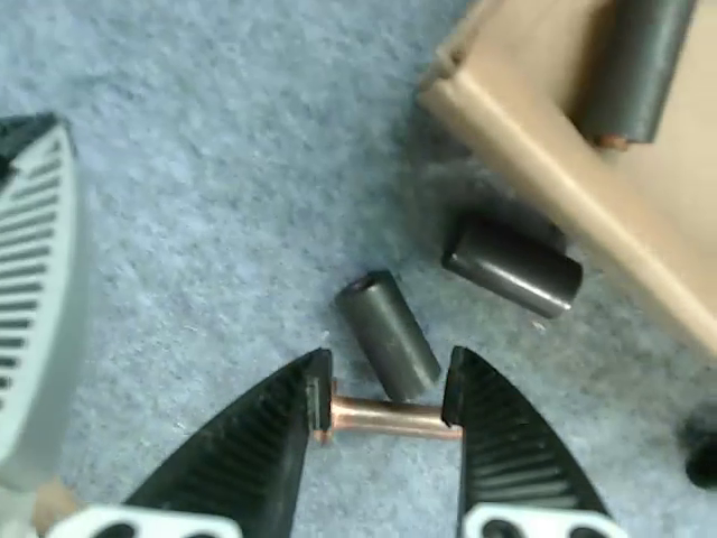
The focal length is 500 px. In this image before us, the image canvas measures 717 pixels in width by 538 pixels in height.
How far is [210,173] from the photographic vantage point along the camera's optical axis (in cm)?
14.0

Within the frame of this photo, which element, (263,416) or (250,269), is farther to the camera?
(250,269)

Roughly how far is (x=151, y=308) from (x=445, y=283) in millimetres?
88

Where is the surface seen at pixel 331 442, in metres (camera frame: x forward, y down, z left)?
(0.164, 0.056, 0.013)

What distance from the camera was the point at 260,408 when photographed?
0.10 metres

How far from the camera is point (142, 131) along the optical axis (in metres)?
0.14

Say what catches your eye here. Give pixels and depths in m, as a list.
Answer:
- copper bolt (387, 416): 0.151 m
- dark sleeve (391, 334): 0.138 m
- carpet (203, 168): 0.140 m
- cardboard box (527, 150): 0.083 m

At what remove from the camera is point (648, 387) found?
154 millimetres

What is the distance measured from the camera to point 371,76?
131mm

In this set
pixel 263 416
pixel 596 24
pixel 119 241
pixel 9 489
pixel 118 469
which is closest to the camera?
pixel 9 489

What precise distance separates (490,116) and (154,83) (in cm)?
9.6

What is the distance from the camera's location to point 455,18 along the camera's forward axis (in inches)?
5.00

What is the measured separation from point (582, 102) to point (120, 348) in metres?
0.15

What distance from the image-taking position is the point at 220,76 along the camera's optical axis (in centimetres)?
13.3

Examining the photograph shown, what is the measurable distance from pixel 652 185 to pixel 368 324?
84mm

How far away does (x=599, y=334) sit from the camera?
15.0 cm

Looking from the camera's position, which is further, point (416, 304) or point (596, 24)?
point (416, 304)

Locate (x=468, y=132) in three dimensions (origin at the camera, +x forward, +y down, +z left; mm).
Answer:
(90, -24, -17)
